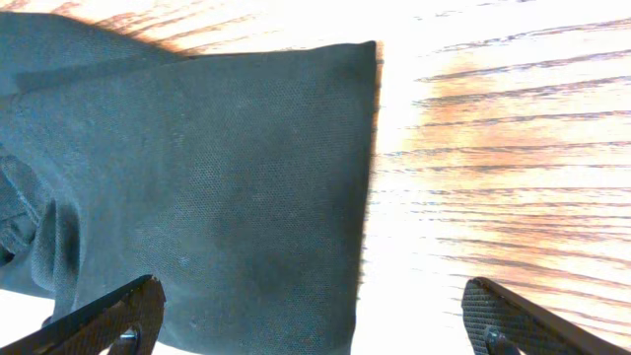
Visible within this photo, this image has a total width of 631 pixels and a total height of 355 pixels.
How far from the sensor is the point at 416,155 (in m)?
0.129

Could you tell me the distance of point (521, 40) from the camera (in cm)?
10.7

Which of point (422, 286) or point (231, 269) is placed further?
point (231, 269)

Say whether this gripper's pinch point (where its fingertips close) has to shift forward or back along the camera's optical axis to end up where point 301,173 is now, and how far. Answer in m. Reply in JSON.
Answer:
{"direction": "forward", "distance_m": 0.048}

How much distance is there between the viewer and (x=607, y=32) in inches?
3.95

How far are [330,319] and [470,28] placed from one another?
0.144 m

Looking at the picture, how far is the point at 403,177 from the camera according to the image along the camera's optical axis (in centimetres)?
13.4

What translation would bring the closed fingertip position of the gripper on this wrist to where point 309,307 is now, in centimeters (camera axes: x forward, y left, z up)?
(7.0, 0.2, -3.3)

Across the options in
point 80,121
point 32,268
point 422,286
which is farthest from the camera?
point 32,268

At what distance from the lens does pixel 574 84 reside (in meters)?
0.107

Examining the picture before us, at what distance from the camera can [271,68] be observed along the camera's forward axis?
0.432 ft

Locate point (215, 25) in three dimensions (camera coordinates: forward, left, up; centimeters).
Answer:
(13.5, 4.1, 6.4)

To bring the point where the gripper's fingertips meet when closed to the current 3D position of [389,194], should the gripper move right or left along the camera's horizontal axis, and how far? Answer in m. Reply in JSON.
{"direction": "right", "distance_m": 0.033}

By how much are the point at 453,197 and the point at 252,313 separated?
0.120 metres

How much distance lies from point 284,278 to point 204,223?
50 millimetres

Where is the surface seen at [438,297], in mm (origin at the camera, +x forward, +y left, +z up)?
(148, -58, -56)

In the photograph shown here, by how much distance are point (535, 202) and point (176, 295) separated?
187mm

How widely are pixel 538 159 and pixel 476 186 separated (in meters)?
0.023

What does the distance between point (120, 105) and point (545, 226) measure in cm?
19.9

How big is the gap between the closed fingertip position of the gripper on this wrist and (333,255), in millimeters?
60

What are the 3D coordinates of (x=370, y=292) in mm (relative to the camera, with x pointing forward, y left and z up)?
(157, -28, -57)

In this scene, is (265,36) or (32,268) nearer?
(265,36)

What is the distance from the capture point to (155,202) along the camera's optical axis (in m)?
0.172

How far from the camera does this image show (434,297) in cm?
14.8

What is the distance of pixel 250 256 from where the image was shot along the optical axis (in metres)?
0.165

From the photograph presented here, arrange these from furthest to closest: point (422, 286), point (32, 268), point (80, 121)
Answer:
point (32, 268) → point (80, 121) → point (422, 286)
